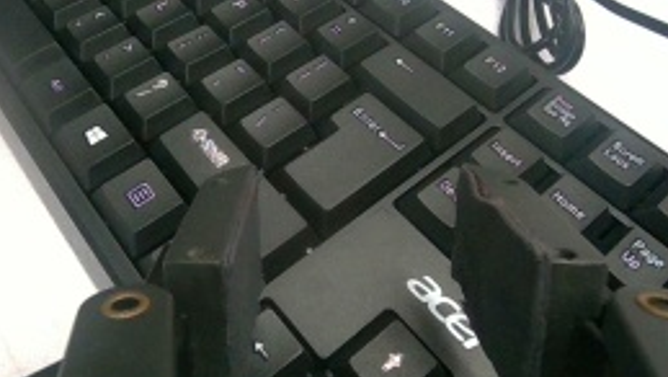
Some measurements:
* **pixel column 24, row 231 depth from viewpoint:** 6 in
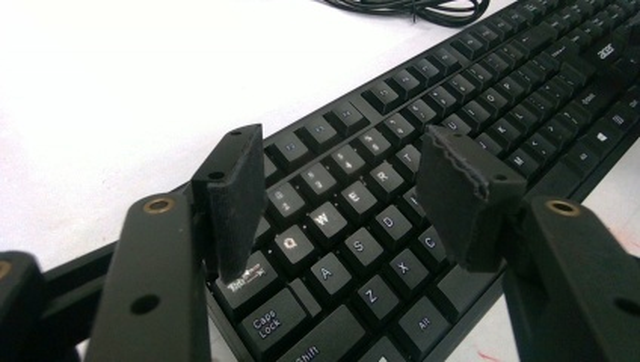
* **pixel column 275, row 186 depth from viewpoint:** 6 in
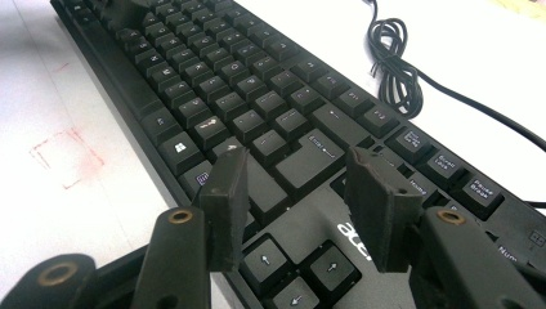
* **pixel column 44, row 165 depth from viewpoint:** 6 in
